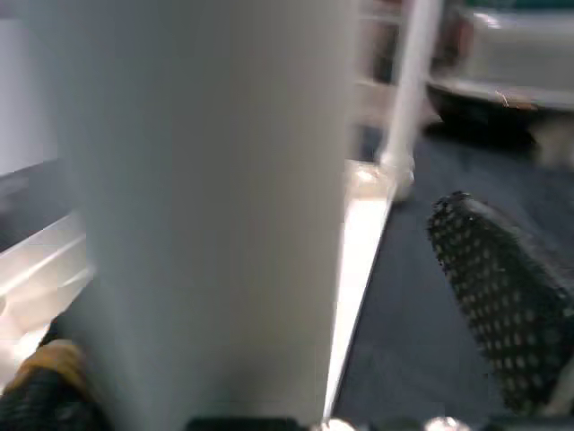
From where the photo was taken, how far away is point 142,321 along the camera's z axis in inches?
2.61

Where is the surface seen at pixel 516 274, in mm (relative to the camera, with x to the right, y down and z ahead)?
(43, 12, 68)

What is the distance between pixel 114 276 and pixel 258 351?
0.03 m

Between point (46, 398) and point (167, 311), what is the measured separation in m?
0.02

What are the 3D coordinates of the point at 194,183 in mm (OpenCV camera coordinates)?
(-14, -4, 55)

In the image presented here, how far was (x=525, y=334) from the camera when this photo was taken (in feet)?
0.21

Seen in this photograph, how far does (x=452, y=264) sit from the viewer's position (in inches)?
3.31

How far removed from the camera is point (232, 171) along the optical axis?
5.5 cm

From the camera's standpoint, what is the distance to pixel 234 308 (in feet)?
0.22

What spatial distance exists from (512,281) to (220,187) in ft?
0.19

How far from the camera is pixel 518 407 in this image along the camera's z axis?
0.213ft

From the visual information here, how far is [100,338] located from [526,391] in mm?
79

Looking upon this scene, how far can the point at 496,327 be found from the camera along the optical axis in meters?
0.07

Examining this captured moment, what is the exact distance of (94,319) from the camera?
7.0cm

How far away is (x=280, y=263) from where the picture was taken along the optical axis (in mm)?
64

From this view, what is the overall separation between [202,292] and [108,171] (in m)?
0.03

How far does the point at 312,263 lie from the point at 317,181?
0.02m

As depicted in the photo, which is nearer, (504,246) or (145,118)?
(145,118)

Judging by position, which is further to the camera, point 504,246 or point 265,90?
point 504,246

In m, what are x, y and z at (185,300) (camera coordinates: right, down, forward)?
(-0.018, 0.016, 0.064)
